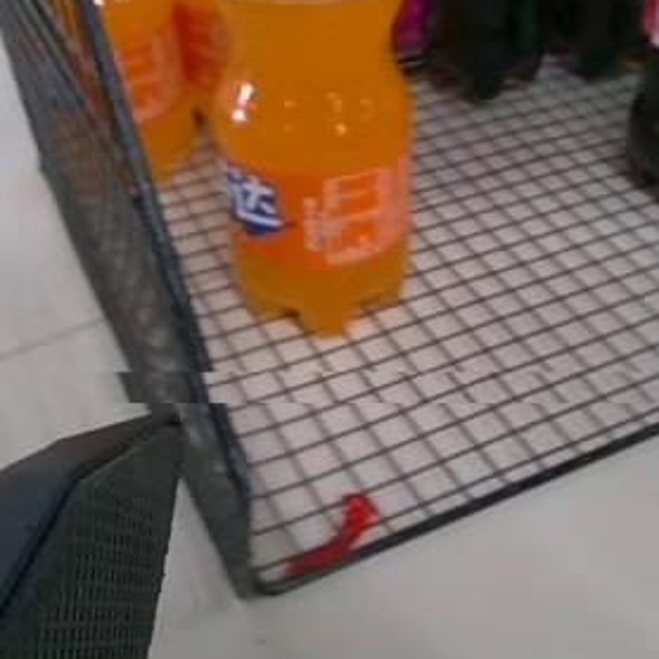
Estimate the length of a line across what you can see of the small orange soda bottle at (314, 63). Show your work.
Physical size ≈ 5.1 cm
Edge pixels: (224, 66), (395, 61)
Apparent size = √((395 - 224)² + (66 - 61)²) = 171 px
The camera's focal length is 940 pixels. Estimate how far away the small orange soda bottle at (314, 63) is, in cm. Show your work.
Distance from the camera = focal length · physical size / apparent size = 940 · 5.1 / 171 = 28.0 cm
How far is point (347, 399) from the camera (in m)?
0.296
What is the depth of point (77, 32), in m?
0.182
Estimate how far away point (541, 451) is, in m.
0.278
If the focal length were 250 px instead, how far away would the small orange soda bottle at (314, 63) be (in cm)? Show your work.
Distance from the camera = focal length · physical size / apparent size = 250 · 5.1 / 171 = 7.5 cm
